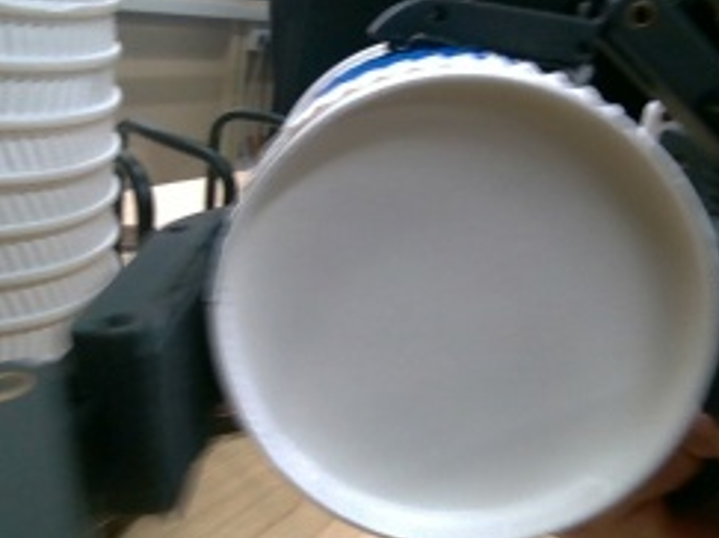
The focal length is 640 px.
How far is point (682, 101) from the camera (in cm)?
11.6
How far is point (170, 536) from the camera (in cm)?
23.9
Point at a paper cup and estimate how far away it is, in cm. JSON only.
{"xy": [468, 297], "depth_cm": 9.1}
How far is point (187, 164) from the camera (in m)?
2.049
